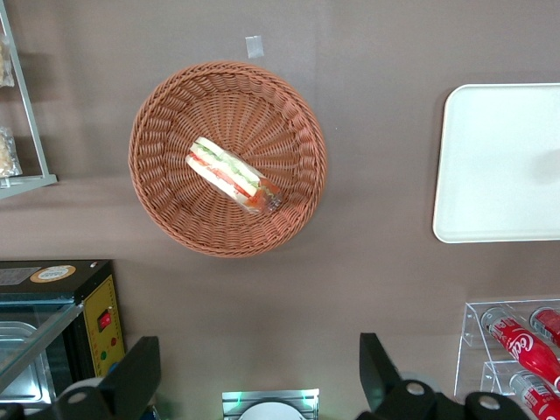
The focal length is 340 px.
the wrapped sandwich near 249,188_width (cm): 5.0
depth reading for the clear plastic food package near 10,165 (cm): 47.2
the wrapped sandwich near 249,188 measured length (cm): 16.3
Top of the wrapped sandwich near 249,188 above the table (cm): 12.5
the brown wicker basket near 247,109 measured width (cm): 29.3
